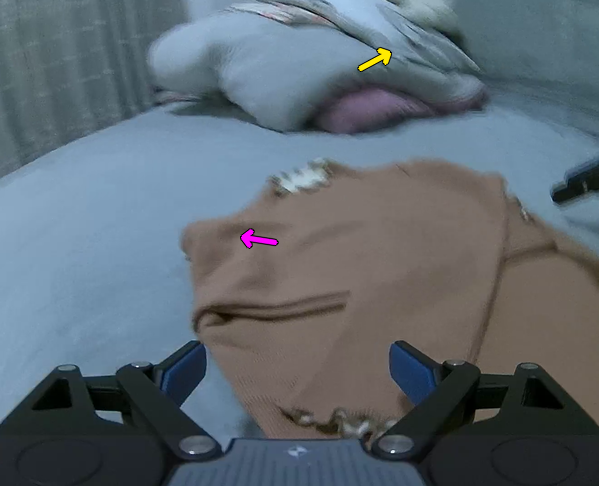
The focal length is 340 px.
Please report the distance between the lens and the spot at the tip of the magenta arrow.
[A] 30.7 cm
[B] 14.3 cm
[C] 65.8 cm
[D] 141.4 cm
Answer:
A
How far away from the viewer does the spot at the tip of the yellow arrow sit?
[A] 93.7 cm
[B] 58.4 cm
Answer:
B
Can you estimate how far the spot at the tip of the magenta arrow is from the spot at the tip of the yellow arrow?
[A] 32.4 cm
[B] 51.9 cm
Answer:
B
